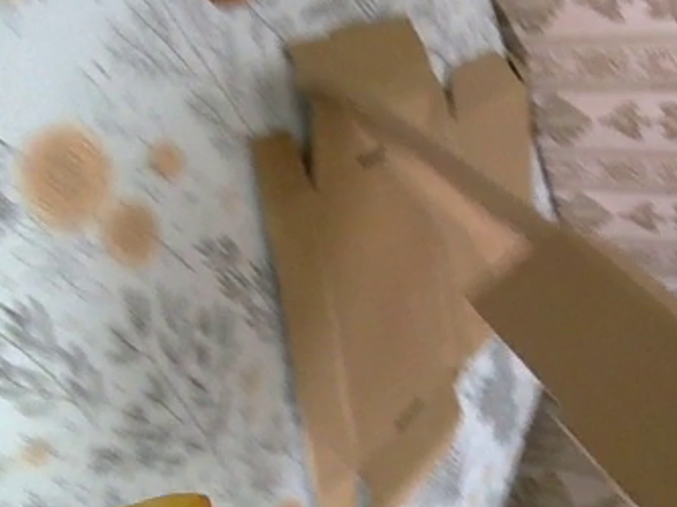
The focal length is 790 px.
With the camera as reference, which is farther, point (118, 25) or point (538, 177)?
point (538, 177)

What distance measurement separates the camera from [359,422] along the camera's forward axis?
0.53m

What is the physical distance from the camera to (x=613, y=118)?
728 millimetres

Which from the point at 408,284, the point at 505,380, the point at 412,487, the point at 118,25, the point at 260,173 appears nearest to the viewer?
the point at 118,25

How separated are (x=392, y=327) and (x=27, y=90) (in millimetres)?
301

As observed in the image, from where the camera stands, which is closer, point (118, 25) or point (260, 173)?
point (118, 25)

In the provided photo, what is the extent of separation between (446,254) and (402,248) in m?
0.08

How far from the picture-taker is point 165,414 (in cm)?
39.7

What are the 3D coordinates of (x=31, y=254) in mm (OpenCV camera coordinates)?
(-119, 0, 329)

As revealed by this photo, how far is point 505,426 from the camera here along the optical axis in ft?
2.59

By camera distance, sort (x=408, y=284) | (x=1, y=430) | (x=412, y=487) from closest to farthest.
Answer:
(x=1, y=430), (x=408, y=284), (x=412, y=487)

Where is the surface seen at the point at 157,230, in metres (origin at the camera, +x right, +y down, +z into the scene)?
(-0.082, -0.011, 0.381)

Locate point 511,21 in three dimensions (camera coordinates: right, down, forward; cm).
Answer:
(15.5, -20.8, 68.9)

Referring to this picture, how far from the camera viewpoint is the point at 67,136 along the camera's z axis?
0.34 m

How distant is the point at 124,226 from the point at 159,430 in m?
0.10

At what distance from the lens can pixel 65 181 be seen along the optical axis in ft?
1.11

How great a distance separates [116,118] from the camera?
35.6 cm

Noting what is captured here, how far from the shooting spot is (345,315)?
49.8 cm

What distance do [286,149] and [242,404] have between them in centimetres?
14.2

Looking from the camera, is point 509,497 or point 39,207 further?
point 509,497

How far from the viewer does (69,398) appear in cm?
35.0

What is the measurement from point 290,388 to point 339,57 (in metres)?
0.20

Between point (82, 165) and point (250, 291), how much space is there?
0.416ft
